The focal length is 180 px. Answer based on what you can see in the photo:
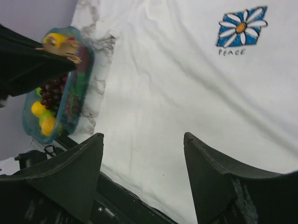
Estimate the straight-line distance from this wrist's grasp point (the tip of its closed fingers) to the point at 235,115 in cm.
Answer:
23.1

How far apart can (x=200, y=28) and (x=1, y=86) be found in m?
0.359

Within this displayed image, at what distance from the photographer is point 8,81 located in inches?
8.15

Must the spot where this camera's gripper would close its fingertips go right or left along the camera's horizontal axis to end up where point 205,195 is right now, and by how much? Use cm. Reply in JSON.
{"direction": "right", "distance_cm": 3.4}

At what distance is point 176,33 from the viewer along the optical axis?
0.413 m

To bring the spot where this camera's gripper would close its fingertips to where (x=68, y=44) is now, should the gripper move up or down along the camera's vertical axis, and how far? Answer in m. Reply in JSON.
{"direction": "up", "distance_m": 0.100}

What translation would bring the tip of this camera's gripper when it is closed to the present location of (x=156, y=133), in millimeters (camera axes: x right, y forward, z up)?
(20, 259, -25)

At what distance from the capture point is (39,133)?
0.581m

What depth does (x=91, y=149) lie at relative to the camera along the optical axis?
11.6 cm

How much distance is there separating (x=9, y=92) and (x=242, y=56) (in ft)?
1.184

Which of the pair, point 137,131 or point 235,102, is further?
point 137,131

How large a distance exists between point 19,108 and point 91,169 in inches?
28.94

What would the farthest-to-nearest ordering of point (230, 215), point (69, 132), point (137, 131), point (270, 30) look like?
1. point (69, 132)
2. point (137, 131)
3. point (270, 30)
4. point (230, 215)

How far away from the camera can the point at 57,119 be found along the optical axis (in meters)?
0.510

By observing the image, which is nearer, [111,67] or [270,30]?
[270,30]

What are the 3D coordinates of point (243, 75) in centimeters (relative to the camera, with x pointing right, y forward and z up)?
(16.4, 32.1, 6.6)

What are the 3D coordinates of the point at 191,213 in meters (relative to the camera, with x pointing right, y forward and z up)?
(0.078, 0.339, -0.188)

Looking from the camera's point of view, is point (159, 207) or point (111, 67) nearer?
point (159, 207)

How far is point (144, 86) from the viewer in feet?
1.466

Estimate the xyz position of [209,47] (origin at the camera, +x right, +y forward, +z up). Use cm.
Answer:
(11.9, 36.5, 13.1)

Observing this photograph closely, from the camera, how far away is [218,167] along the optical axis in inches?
3.05

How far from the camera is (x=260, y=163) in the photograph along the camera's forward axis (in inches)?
11.31

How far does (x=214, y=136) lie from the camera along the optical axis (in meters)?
0.335

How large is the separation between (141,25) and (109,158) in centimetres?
36.2

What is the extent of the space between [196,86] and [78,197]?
318mm

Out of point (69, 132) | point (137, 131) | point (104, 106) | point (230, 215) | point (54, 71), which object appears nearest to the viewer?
point (230, 215)

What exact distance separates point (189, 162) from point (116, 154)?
1.212ft
